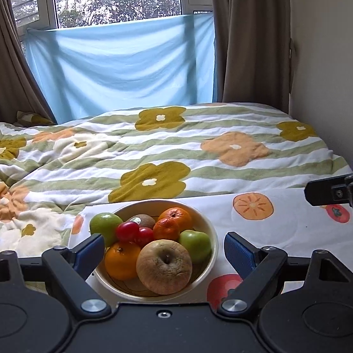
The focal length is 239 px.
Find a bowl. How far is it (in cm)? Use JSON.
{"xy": [208, 268], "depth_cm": 30.9}
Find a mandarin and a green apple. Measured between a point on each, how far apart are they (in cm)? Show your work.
Mandarin: pixel (166, 229), depth ~ 33.4 cm
Green apple: pixel (195, 244), depth ~ 32.6 cm
Offset in the image plane ~ 4.6 cm
Depth offset = 33.4 - 32.6 = 0.8 cm
Straight-line distance = sqrt(offset in the image plane**2 + depth offset**2) = sqrt(4.6**2 + 0.8**2) = 4.7 cm
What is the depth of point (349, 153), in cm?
94.3
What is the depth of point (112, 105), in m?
1.603
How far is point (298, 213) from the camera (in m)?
0.417
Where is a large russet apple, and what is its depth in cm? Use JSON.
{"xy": [164, 266], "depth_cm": 27.4}
